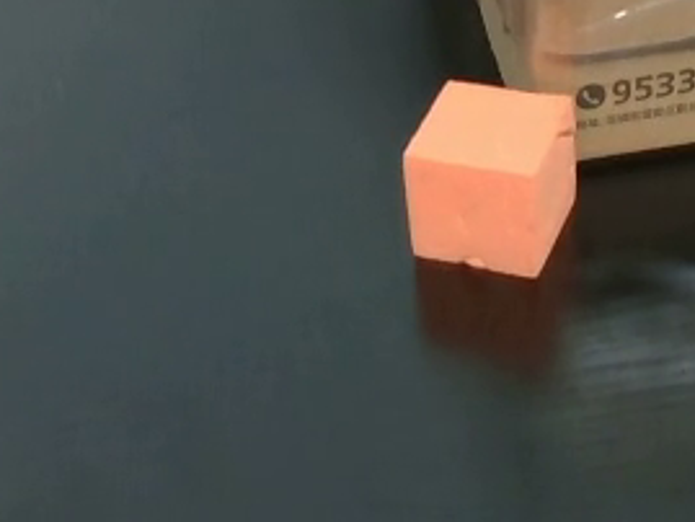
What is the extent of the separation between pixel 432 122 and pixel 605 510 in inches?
4.77

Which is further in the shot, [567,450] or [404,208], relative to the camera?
[404,208]

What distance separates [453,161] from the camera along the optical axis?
1.365ft

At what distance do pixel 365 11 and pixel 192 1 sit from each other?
0.07m

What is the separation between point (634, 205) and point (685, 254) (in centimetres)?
2.6

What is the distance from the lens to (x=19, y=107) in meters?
0.52

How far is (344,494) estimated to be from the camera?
37.3 centimetres

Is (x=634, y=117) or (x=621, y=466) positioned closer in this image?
(x=621, y=466)

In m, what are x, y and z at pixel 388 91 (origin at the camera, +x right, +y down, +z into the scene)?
(0.013, -0.054, 0.501)

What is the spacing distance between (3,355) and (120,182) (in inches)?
3.12

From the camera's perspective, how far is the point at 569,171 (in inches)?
17.16

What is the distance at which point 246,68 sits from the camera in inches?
20.50

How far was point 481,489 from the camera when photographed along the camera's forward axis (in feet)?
1.21

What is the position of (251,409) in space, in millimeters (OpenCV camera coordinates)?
(-24, 38, 397)

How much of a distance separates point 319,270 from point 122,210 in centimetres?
7.0

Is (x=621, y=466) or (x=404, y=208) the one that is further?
(x=404, y=208)

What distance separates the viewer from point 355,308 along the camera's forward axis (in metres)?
0.42

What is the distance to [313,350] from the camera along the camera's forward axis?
0.41m

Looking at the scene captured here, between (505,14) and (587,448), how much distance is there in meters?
0.15

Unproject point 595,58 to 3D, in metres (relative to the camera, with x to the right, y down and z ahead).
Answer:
(0.068, -0.056, 0.435)

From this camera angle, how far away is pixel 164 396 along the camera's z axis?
0.41 meters
